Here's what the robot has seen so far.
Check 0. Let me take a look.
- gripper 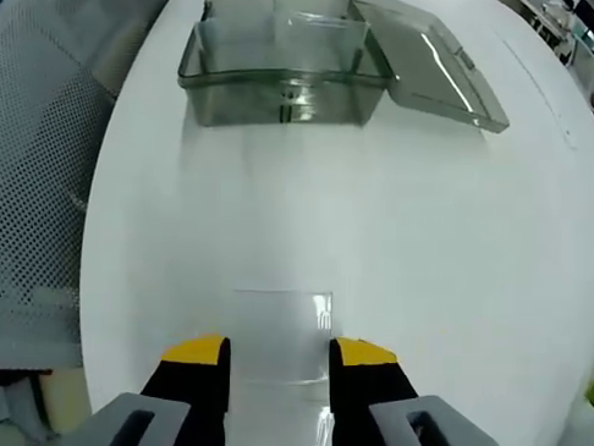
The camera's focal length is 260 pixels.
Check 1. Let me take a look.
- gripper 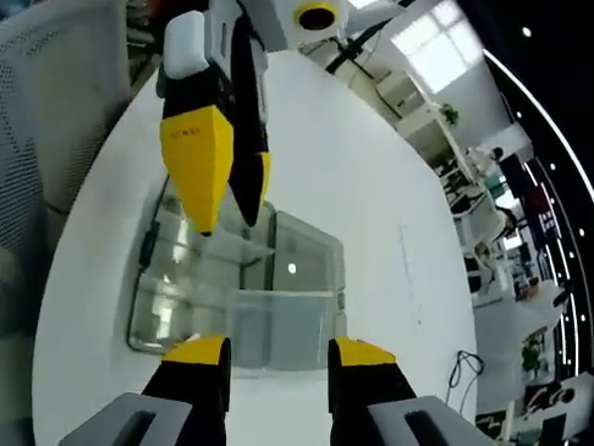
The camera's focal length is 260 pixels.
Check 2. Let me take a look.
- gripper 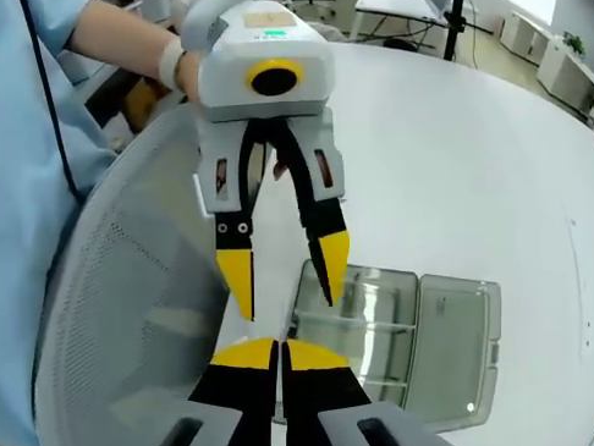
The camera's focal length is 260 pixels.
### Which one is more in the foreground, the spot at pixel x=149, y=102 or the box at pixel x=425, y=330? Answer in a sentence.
The spot at pixel x=149, y=102 and the box at pixel x=425, y=330 differ in depth, and the closer of them is the box at pixel x=425, y=330.

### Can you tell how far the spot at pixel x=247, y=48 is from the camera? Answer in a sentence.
Measured from the camera, the spot at pixel x=247, y=48 is 3.6 in away.

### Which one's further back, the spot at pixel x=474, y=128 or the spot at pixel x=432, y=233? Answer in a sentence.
Of the spot at pixel x=474, y=128 and the spot at pixel x=432, y=233, the one farther from the camera is the spot at pixel x=474, y=128.

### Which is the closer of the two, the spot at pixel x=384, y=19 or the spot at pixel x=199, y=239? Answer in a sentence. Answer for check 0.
From the camera's viewpoint, the closer of the spot at pixel x=384, y=19 and the spot at pixel x=199, y=239 is the spot at pixel x=199, y=239.

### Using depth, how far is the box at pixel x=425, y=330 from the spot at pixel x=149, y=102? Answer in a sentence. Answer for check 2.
The 3D distance between the box at pixel x=425, y=330 and the spot at pixel x=149, y=102 comes to 75.7 in.

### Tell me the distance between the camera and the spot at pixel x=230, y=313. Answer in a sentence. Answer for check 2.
The spot at pixel x=230, y=313 is at a depth of 10.6 in.

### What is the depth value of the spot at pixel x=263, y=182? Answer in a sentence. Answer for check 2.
The spot at pixel x=263, y=182 lies at roughly 13.9 in from the camera.

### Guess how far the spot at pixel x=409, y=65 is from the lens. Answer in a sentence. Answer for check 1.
Measured from the camera, the spot at pixel x=409, y=65 is 155.0 in away.

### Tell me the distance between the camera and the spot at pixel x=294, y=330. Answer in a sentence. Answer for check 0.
The spot at pixel x=294, y=330 sits 4.8 in from the camera.

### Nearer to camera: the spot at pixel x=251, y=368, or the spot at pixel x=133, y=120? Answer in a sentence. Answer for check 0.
Comparing the spot at pixel x=251, y=368 with the spot at pixel x=133, y=120, the nearer to the camera is the spot at pixel x=251, y=368.

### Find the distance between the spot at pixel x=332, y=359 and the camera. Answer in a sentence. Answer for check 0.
The distance from the camera to the spot at pixel x=332, y=359 is 3.5 in.

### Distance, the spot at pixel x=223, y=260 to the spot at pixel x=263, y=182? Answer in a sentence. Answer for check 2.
The distance separating the spot at pixel x=223, y=260 and the spot at pixel x=263, y=182 is roughly 8.7 in.

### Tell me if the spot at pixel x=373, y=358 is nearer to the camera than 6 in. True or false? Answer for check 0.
true

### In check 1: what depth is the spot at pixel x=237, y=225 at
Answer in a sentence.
The distance between the lens and the spot at pixel x=237, y=225 is 11.2 in.

